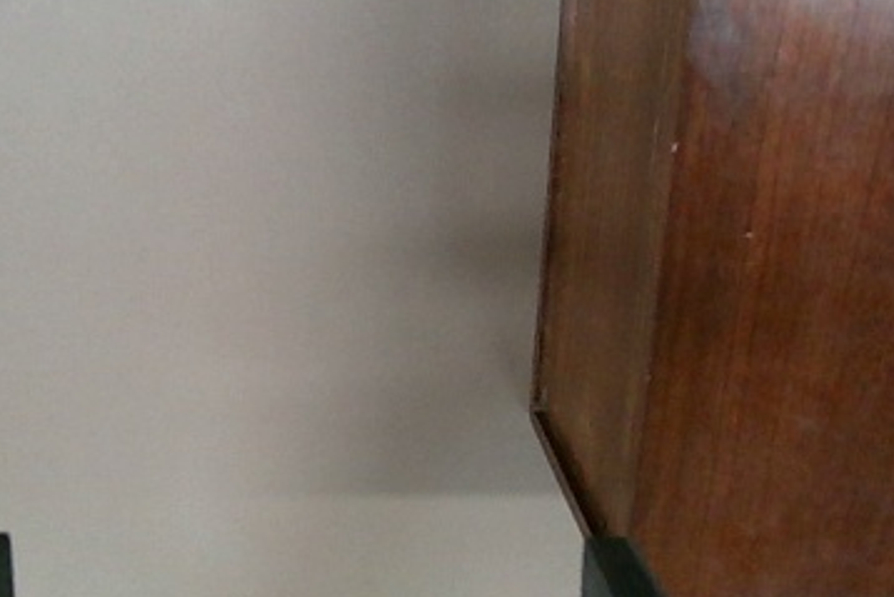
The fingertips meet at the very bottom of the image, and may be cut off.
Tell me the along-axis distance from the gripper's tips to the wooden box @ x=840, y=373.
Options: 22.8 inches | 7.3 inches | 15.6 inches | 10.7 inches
10.7 inches
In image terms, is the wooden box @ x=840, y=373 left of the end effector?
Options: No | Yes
No
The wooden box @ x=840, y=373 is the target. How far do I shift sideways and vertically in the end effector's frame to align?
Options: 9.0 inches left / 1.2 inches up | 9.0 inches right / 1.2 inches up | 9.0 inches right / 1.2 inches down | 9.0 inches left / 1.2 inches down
9.0 inches right / 1.2 inches down
